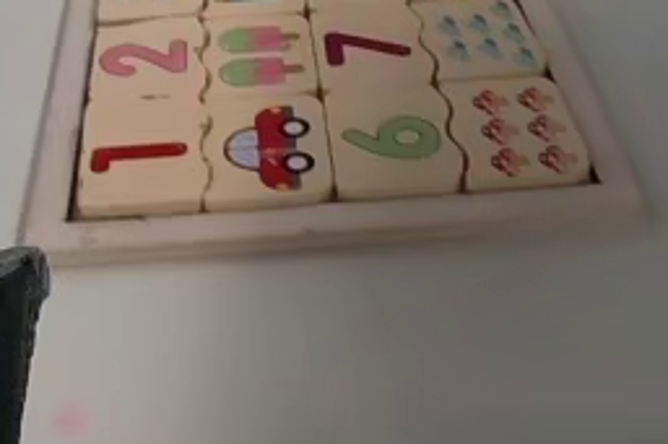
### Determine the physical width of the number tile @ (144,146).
Best guess: 2.8 centimetres.

